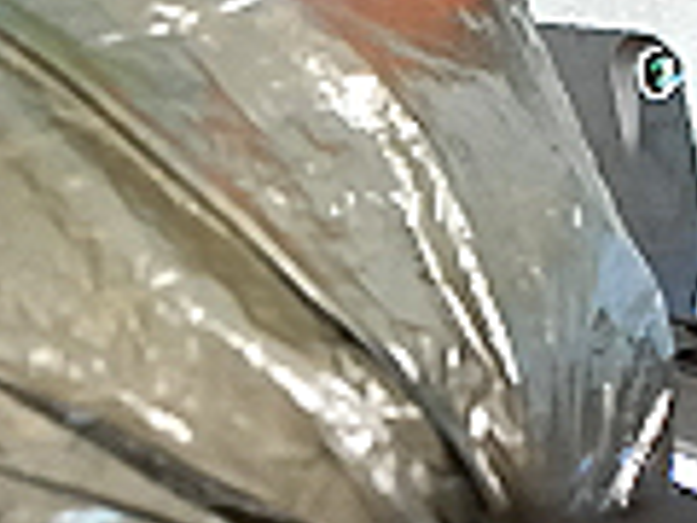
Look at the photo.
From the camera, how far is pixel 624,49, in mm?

565

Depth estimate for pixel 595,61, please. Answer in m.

0.553

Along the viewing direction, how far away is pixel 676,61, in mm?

554

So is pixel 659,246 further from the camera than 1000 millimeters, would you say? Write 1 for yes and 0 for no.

0

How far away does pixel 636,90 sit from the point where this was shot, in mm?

560

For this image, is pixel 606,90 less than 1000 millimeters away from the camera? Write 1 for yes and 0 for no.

1

